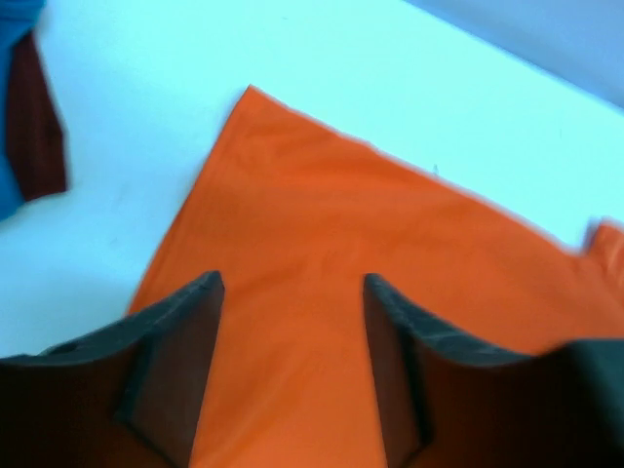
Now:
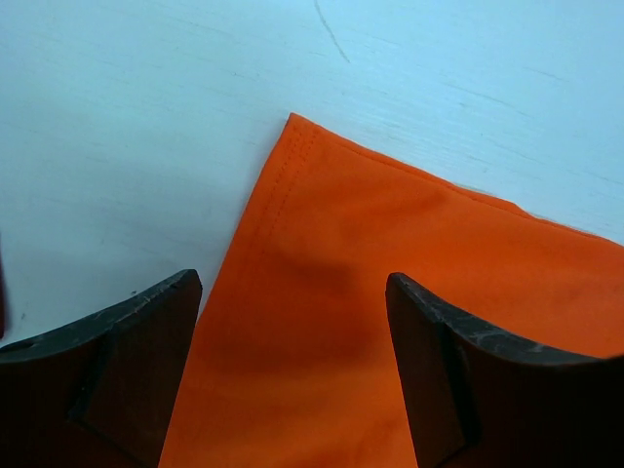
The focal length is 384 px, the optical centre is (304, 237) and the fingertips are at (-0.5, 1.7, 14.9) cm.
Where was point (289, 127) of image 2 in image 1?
[247, 91]
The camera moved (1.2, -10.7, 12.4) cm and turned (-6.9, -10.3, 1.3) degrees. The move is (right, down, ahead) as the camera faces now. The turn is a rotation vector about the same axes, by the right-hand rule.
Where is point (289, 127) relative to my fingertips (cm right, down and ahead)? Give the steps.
Match in image 1: (247, 91)
Lens distortion: small
Without the rotation = (247, 91) rotated by (6.9, 10.3, -1.3) degrees = (311, 38)
Shift in y = 38 - 127 = -89 px
Pixels from centre = 38 - 237 = -199 px
Depth = (focal length × move down - pixels from centre × move ahead) / shift = (384 × (-10.7) - (-199) × 12.4) / (-89) = (-4108.8 - (-2467.6)) / (-89) = -1641.2 / (-89) = 18.4 cm
Right of the camera = (x - centre x) × depth / focal length = (289 - 304) × 18.4 / 384 = -0.7 cm
Down from the camera = (y - centre y) × depth / focal length = (127 - 237) × 18.4 / 384 = -5.3 cm
Offset = (right, down, depth) - fingertips = (-0.7, -5.3, 18.4) - (-0.5, 1.7, 14.9) = (-0.2, -7.0, 3.5) cm
Between the fingers? no
